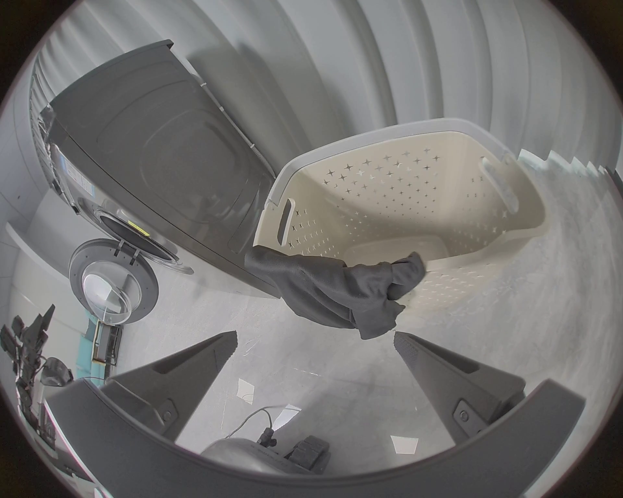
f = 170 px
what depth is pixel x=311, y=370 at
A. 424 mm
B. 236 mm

A.

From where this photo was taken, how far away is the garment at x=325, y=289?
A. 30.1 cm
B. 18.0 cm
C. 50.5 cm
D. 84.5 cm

B.

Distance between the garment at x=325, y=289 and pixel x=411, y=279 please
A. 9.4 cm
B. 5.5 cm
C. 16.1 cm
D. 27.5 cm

A.

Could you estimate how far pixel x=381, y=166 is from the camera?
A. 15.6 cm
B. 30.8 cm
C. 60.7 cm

B.

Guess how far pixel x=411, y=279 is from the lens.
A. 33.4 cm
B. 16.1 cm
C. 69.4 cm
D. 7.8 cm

B.

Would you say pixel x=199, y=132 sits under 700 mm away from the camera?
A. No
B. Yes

B.

